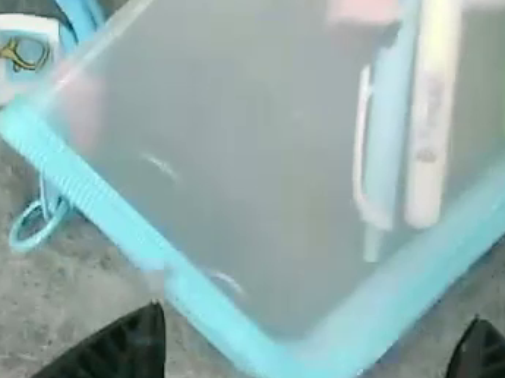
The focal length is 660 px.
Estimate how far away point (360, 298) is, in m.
0.214
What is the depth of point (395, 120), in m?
0.213
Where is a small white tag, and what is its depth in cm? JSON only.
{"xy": [10, 50], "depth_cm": 20.1}
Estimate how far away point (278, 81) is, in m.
0.210
